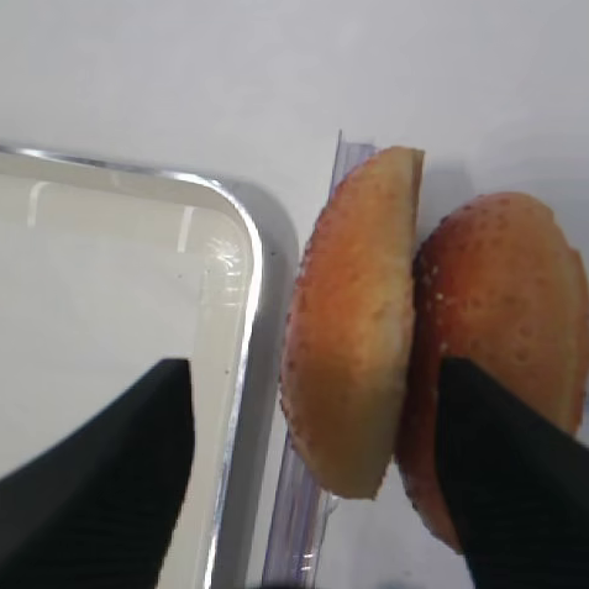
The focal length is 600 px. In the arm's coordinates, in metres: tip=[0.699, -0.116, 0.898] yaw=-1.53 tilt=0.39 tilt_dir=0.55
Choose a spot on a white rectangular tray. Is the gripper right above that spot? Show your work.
White rectangular tray: at (72, 271)
Where the gripper would land: (321, 387)
Offset right in the image ≈ -0.118 m
Offset up in the image ≈ 0.021 m
Image right, in the arm's axes = (cos(yaw), sin(yaw)) = (cos(-1.53), sin(-1.53)) = (0.041, -0.999)
Image up, in the arm's axes = (-sin(yaw), cos(yaw)) = (0.999, 0.041)
Move = offset right * image right + offset up * image up = -0.118 * (0.041, -0.999) + 0.021 * (0.999, 0.041) = (0.016, 0.119) m
New position = tip + move = (0.699, -0.116) + (0.016, 0.119) = (0.715, 0.003) m
Length of the move = sqrt(0.016^2 + 0.119^2) = 0.120 m
Lined up (within 0.02 m)? 0.120 >= 0.02, so no
